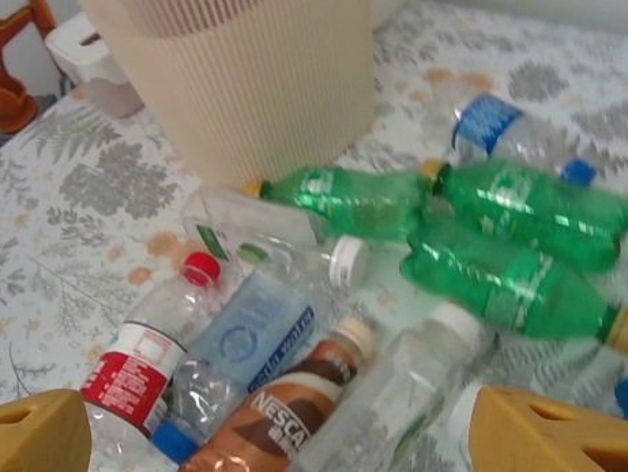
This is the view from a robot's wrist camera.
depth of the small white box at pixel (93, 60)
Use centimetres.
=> ~59.5 centimeters
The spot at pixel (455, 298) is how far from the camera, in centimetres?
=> ~39.8 centimeters
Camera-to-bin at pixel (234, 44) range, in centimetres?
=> ~38.2 centimeters
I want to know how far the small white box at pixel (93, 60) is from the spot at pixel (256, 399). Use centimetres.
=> ~44.8 centimeters
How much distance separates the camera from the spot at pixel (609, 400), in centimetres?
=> ~36.7 centimeters
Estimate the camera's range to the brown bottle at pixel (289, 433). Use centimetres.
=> ~33.9 centimeters
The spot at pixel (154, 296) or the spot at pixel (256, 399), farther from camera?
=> The spot at pixel (154, 296)
